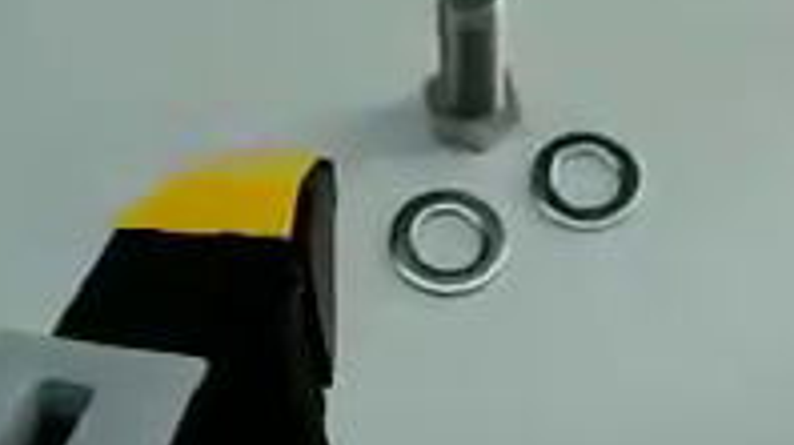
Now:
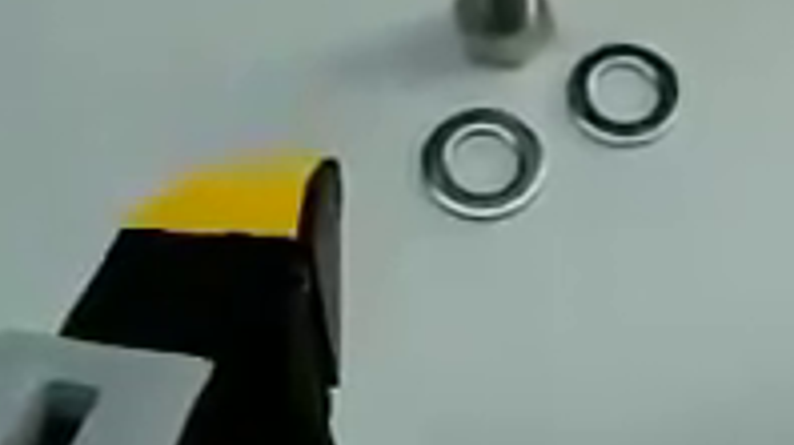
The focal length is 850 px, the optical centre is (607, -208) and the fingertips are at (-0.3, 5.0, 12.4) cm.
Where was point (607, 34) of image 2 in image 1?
[571, 122]
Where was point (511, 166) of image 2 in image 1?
[475, 245]
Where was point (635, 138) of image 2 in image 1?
[596, 223]
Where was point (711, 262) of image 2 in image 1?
[671, 339]
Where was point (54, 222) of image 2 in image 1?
[25, 261]
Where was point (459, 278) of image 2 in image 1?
[428, 346]
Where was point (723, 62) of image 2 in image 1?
[686, 148]
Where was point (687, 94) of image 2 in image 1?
[648, 182]
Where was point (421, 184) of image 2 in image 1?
[388, 258]
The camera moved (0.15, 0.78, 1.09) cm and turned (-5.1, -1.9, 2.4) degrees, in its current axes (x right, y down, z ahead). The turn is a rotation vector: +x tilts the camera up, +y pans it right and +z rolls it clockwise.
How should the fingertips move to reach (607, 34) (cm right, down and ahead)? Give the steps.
Same point in image 1: (571, 122)
Lens distortion: too large to triangulate
Depth by eye ≈ 27.4 cm
Right of the camera ≈ 0.0 cm
Down from the camera ≈ 8.0 cm
Offset = (right, down, depth) - fingertips = (0.0, 8.0, 27.4) - (-0.3, 5.0, 12.4) = (0.3, 3.0, 15.0) cm
Between the fingers? no
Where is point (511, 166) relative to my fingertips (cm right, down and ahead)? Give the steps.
Same point in image 1: (475, 245)
Lens distortion: too large to triangulate
Depth by eye ≈ 23.6 cm
Right of the camera ≈ -2.9 cm
Down from the camera ≈ 11.2 cm
Offset = (right, down, depth) - fingertips = (-2.9, 11.2, 23.6) - (-0.3, 5.0, 12.4) = (-2.6, 6.2, 11.2) cm
Between the fingers? no
